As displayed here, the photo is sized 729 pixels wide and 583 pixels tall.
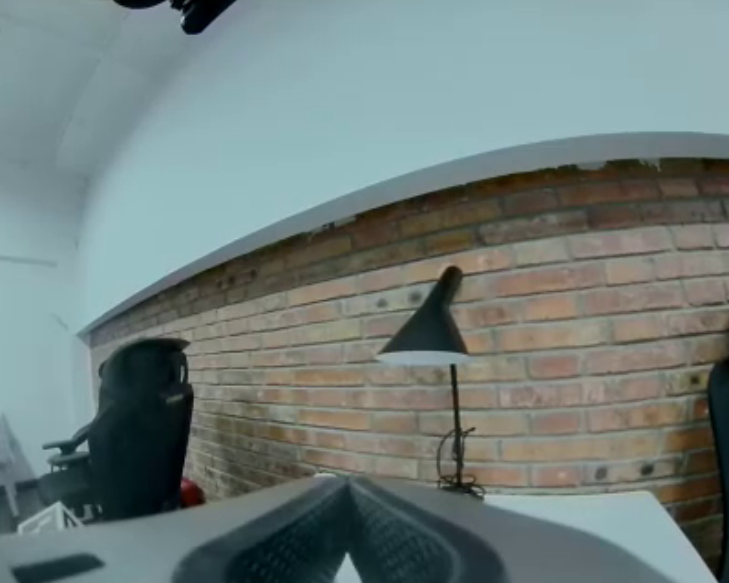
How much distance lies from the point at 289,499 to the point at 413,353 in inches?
12.31

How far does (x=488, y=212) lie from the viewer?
61.5 centimetres

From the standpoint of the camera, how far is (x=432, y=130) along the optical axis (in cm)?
54.9

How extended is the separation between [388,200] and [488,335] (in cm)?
38.5

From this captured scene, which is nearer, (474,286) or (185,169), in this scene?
(474,286)

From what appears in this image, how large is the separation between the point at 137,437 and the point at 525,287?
1008 millimetres

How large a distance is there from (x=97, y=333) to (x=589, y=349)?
3104 mm

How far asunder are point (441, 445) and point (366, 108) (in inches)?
32.10

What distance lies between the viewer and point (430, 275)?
652 mm

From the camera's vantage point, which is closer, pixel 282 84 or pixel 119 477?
pixel 119 477

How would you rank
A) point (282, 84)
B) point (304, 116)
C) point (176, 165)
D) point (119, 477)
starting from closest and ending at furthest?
1. point (119, 477)
2. point (304, 116)
3. point (282, 84)
4. point (176, 165)

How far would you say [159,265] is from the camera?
0.98 meters

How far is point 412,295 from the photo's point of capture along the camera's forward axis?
66.4cm

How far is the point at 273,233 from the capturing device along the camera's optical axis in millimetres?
754

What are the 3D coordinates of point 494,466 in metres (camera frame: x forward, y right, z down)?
(0.512, 0.299, 0.380)

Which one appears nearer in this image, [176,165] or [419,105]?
[419,105]

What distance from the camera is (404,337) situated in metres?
0.41

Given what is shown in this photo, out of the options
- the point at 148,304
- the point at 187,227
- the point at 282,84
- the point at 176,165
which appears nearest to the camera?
the point at 282,84

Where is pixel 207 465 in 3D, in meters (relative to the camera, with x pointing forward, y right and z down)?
(0.920, -0.673, 0.726)

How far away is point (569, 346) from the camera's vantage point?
1.642 ft

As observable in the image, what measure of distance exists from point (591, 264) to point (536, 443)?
396 millimetres

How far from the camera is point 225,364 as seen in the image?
92.5cm

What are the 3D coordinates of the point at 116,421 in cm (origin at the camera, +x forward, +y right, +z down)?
(47.7, -61.2, 29.7)
